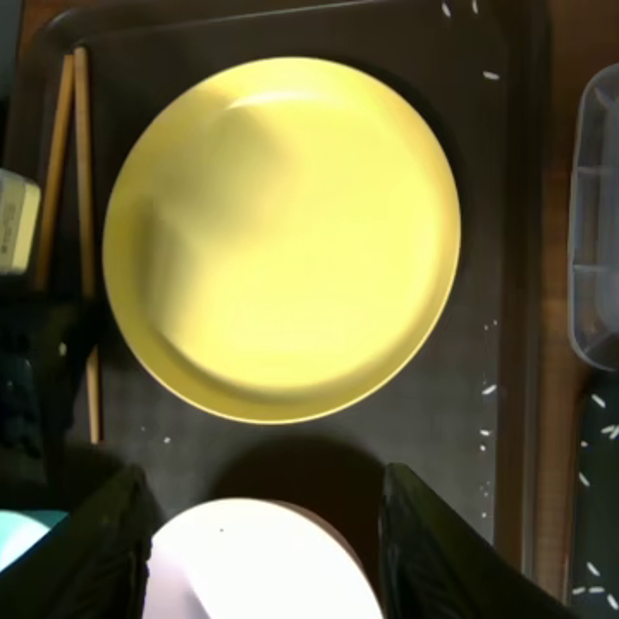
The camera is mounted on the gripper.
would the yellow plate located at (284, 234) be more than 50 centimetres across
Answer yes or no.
No.
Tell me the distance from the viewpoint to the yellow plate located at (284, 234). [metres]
0.294
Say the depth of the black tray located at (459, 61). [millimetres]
277
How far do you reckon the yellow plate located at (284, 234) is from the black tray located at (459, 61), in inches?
4.8
